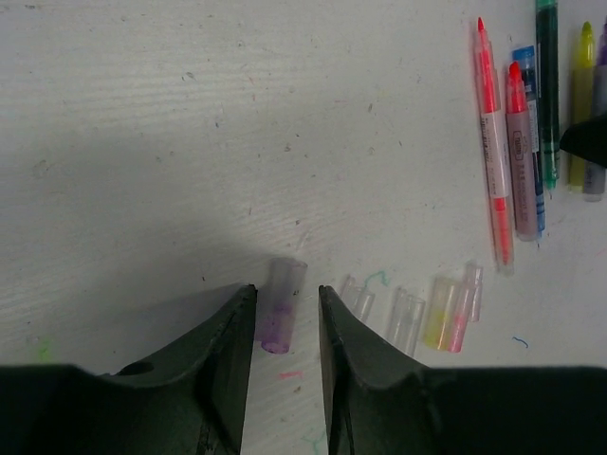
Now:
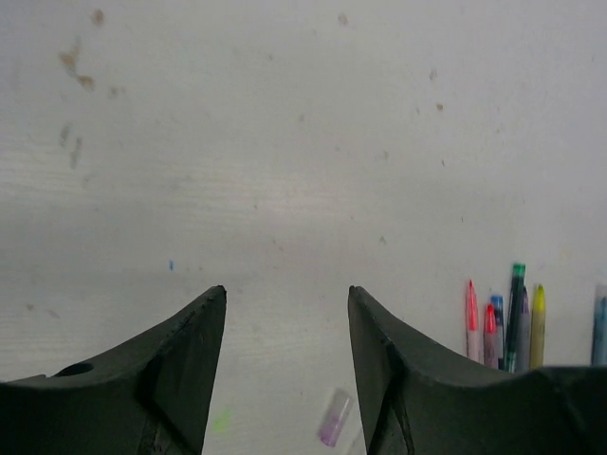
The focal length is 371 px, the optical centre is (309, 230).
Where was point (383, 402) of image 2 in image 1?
on the gripper
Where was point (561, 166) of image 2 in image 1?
out of view
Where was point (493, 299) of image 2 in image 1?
[518, 53]
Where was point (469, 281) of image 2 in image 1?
[476, 20]
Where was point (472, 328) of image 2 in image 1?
[489, 109]
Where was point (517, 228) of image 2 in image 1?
out of view
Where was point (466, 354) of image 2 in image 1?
[483, 155]
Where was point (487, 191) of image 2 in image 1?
out of view
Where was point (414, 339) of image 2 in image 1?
on the gripper
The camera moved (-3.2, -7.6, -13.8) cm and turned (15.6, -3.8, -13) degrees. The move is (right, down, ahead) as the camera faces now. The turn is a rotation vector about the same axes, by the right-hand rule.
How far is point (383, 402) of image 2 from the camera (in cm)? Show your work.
Same point in image 1: it moves with the camera, so can't triangulate
Estimated depth ≈ 8.5 cm
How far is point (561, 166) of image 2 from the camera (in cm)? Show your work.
Same point in image 1: out of view, so can't triangulate
Estimated depth ≈ 37.6 cm
